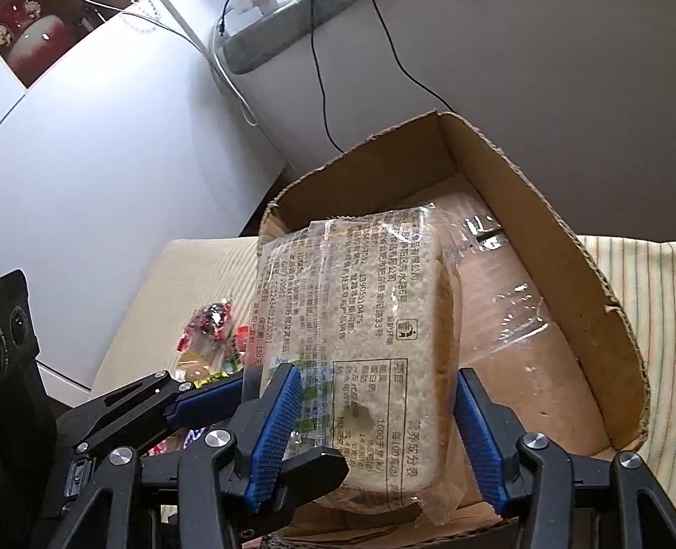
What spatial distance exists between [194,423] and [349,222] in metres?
0.112

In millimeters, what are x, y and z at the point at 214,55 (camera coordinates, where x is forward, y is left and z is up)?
(540, 253, 428)

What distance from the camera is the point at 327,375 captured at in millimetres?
114

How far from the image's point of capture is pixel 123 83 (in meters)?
0.434

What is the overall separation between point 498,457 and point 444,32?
0.472 m

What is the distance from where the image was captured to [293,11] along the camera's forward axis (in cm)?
40.5

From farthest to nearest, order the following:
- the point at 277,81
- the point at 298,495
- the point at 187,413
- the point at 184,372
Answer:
1. the point at 277,81
2. the point at 184,372
3. the point at 187,413
4. the point at 298,495

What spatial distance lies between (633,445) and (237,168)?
71.6 centimetres

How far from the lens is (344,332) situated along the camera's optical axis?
4.52 inches

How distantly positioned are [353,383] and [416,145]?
0.211 metres

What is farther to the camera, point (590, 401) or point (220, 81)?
point (220, 81)

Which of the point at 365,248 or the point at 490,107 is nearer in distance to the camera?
the point at 365,248

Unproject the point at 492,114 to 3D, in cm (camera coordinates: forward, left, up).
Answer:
(42.6, -22.1, 24.0)

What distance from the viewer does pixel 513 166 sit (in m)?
0.164

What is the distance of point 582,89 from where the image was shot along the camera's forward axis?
1.031ft

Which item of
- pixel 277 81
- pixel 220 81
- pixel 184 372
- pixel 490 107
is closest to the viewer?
pixel 184 372

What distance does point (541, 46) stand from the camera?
0.982 ft

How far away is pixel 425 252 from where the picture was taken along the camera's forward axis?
109 mm

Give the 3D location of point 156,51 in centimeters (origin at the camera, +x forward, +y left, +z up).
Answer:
(46.2, 34.5, 40.8)

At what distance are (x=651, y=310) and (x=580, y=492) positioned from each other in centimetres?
15.0

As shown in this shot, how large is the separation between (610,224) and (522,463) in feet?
1.986

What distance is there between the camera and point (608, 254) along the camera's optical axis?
6.48 inches

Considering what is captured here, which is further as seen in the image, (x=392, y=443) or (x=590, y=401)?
(x=590, y=401)
